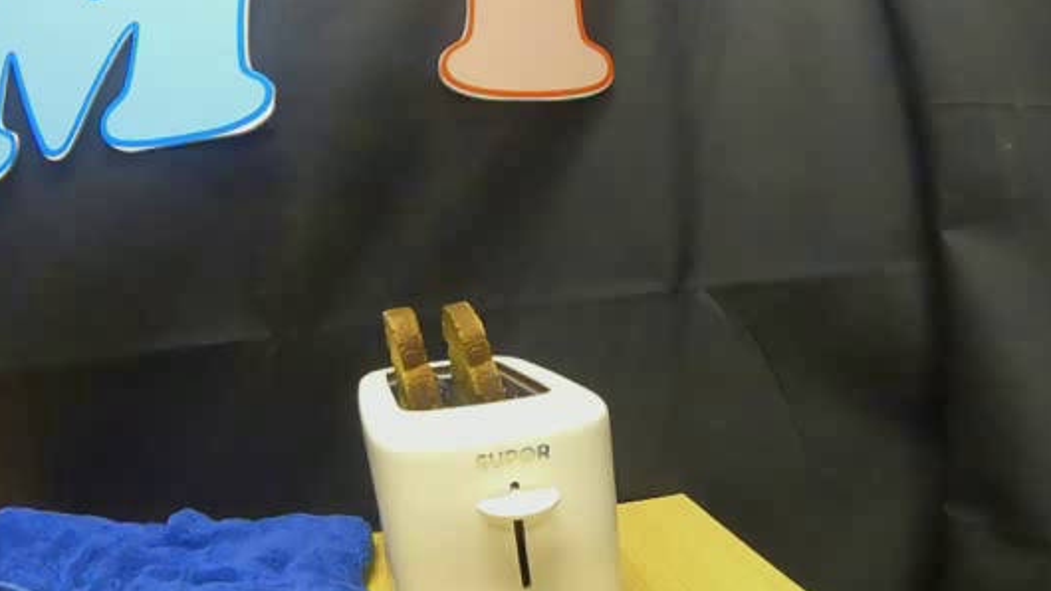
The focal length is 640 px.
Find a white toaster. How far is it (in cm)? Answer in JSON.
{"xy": [494, 471], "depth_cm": 26.8}
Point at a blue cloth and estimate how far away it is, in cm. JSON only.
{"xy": [195, 586], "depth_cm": 32.6}
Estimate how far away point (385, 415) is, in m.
0.296
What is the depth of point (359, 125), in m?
0.443
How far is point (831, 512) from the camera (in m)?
0.491
